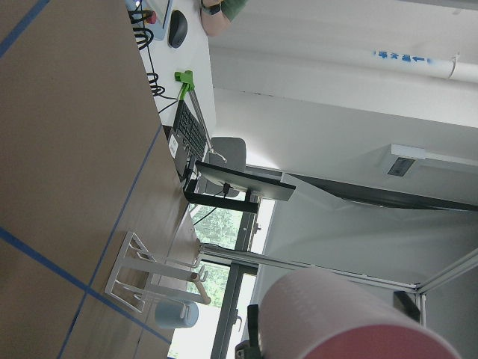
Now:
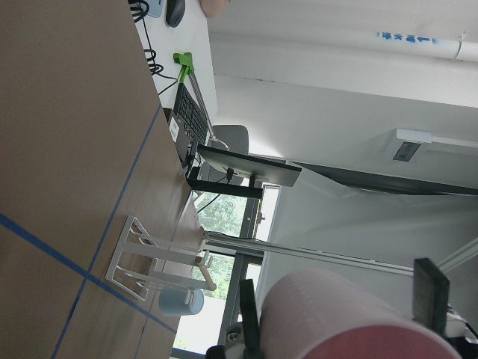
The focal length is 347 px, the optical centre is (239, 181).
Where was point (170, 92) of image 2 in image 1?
[170, 110]
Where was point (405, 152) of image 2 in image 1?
[400, 167]
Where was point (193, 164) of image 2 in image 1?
[191, 177]
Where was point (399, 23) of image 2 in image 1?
[395, 42]
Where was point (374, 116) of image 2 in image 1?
[370, 131]
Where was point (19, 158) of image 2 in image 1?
[30, 183]
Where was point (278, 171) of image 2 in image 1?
[274, 188]
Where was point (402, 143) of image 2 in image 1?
[397, 159]
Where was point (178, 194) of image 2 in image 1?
[176, 209]
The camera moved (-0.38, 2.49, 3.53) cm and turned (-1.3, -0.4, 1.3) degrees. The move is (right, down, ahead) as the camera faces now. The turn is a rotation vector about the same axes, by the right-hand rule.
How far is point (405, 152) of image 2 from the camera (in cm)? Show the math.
Match in image 1: (400, 167)
Lens distortion: small
Corrected for the turn = (400, 167) rotated by (1.3, 0.4, -1.3) degrees = (403, 155)
Disparity in y = 155 - 152 = 3 px, too small to triangulate
Depth by eye ≈ 254.7 cm
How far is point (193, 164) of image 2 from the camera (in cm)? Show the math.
Match in image 1: (191, 177)
Lens distortion: small
Corrected for the turn = (191, 177) rotated by (1.3, 0.4, -1.3) degrees = (193, 170)
Disparity in y = 170 - 164 = 6 px, too small to triangulate
Depth by eye ≈ 148.5 cm
